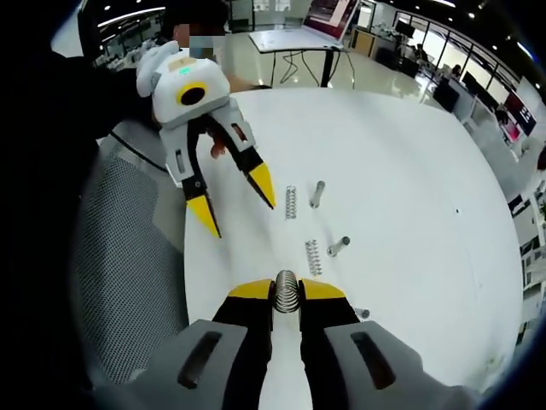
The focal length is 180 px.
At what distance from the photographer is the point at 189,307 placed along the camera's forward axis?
0.672 feet

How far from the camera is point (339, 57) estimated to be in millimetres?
2610

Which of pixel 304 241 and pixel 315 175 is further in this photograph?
pixel 315 175

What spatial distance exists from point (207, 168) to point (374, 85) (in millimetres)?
2857

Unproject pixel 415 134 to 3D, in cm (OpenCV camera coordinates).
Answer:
(40.7, -20.6, 40.0)

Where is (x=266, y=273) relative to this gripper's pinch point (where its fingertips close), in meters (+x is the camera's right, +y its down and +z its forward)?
(-0.022, 0.035, 0.109)

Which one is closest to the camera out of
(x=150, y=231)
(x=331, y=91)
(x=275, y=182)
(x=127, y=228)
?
(x=127, y=228)

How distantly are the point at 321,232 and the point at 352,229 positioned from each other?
2.06 inches

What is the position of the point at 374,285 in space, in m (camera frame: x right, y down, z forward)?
(0.139, 0.122, 0.221)

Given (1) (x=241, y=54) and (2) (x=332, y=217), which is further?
(1) (x=241, y=54)

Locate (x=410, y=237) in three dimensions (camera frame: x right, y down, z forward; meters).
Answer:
(0.232, 0.060, 0.256)

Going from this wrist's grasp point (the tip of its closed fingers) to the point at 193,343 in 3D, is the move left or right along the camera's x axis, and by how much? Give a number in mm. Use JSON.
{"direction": "left", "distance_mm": 34}

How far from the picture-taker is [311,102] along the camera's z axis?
43.7 cm

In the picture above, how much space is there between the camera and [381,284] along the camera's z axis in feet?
0.727

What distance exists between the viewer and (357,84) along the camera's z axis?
1950 mm

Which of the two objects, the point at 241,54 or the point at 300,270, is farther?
the point at 241,54

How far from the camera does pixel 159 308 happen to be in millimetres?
187

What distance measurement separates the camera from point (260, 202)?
0.945 ft

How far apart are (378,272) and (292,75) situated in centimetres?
240.3

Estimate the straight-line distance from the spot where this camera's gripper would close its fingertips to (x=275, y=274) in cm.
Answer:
11.5

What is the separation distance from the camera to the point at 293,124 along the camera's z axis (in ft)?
1.268

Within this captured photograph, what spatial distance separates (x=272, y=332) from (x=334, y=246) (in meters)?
0.144

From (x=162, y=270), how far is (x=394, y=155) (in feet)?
1.690

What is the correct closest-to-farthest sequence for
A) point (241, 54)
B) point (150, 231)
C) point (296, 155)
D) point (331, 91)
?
point (150, 231) → point (296, 155) → point (331, 91) → point (241, 54)

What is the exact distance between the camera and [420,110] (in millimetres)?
487

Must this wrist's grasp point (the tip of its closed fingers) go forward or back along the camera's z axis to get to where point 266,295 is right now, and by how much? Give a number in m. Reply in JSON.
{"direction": "back", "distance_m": 0.037}

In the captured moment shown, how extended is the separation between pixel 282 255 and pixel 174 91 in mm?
232
